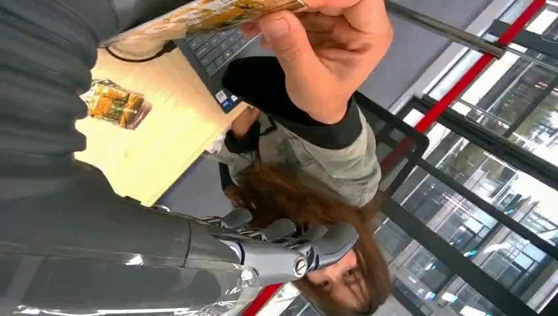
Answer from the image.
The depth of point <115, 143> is 470 millimetres.
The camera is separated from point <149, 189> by 586 millimetres.
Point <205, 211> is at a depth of 2140 millimetres.
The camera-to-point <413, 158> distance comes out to 1022 millimetres.
